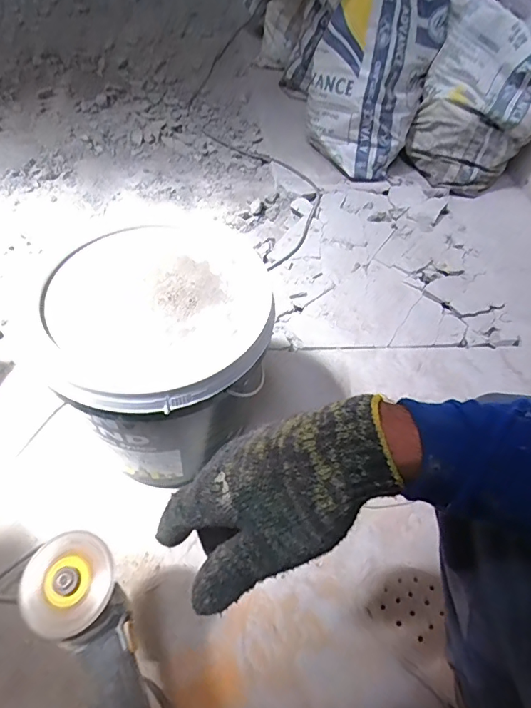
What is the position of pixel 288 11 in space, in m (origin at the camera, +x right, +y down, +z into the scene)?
(0.082, -1.236, 1.665)

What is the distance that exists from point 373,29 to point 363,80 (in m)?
0.11

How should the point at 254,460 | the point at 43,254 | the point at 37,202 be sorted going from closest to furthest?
the point at 254,460
the point at 43,254
the point at 37,202

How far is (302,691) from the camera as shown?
0.61 m

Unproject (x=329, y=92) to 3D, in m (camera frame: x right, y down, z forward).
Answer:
(0.175, -0.714, 1.261)

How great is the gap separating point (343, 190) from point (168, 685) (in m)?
1.20

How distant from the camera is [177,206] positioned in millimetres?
1267

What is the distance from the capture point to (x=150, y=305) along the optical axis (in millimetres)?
586

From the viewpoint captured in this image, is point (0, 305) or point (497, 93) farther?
point (497, 93)

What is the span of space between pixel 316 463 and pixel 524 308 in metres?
1.02

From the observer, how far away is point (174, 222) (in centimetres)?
121.9

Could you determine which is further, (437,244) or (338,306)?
(437,244)

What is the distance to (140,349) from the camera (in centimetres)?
55.2

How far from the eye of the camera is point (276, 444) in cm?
27.4

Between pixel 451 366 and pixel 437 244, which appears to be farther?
pixel 437 244

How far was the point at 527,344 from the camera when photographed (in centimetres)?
104.6

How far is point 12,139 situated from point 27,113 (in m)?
0.18

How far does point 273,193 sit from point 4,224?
0.71 metres

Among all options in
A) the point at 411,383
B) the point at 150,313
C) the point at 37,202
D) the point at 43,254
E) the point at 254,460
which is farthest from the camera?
the point at 37,202

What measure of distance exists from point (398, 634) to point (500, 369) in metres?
0.61

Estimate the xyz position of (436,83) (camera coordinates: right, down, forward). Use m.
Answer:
(0.456, -0.720, 1.232)

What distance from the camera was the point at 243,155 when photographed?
1.45 metres

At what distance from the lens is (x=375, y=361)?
972 mm
